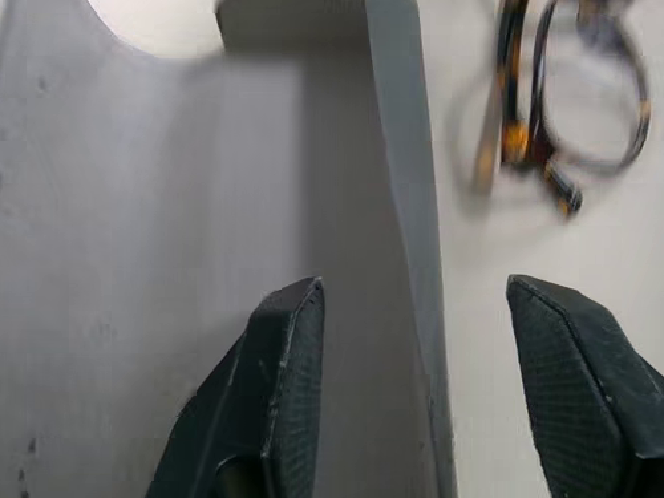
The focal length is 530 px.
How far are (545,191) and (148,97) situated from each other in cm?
11.8

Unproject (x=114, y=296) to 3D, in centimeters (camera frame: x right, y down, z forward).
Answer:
(-5.2, 1.2, 12.9)

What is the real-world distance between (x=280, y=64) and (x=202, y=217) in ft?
0.181

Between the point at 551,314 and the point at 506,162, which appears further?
the point at 506,162

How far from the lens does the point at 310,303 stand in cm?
8.8

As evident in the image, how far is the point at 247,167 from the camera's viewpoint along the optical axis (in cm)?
14.5

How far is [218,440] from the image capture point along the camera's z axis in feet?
0.202

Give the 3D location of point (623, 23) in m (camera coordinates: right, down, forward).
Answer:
(0.094, -0.073, 0.160)

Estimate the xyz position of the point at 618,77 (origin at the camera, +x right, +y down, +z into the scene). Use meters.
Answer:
(0.088, -0.053, 0.153)

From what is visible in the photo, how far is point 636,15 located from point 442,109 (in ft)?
0.245

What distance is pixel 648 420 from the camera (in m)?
0.058

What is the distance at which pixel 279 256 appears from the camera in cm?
13.2

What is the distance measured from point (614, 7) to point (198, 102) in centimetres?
13.6

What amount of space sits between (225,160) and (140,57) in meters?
0.048

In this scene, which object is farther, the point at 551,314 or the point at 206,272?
the point at 206,272

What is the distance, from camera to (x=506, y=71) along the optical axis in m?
0.153

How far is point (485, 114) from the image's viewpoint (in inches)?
5.97

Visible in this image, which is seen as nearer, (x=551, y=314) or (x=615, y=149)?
(x=551, y=314)

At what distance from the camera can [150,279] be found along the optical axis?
133 millimetres

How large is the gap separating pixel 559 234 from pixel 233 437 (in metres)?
0.107

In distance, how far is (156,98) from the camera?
0.157 metres
